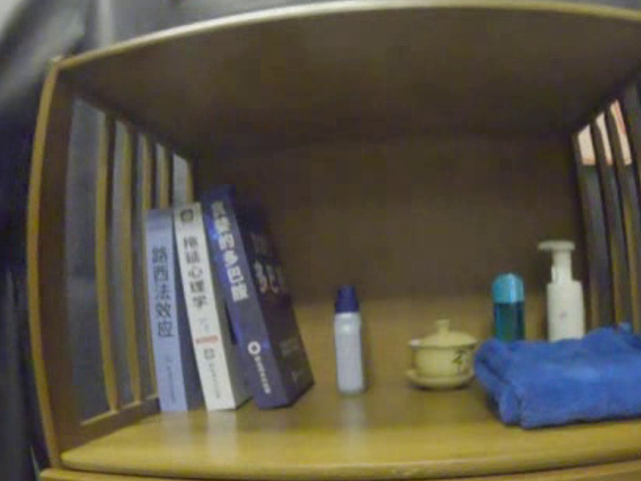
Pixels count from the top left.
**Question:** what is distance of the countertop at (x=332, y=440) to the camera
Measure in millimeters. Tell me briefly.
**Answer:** The distance from the camera to the countertop at (x=332, y=440) is 368 mm.

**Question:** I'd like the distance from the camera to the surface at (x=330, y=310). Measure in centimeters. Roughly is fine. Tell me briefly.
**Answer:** The z-distance from the camera to the surface at (x=330, y=310) is 68 cm.

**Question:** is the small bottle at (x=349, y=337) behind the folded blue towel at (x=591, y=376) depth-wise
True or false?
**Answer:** True.

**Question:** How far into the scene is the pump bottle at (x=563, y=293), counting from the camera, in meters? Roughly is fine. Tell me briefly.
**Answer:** From the lens, the pump bottle at (x=563, y=293) is about 0.56 m away.

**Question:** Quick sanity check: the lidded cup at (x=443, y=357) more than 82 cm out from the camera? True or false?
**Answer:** False.

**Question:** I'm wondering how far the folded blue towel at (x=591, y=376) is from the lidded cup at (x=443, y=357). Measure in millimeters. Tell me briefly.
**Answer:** From the lidded cup at (x=443, y=357) to the folded blue towel at (x=591, y=376) it is 207 mm.

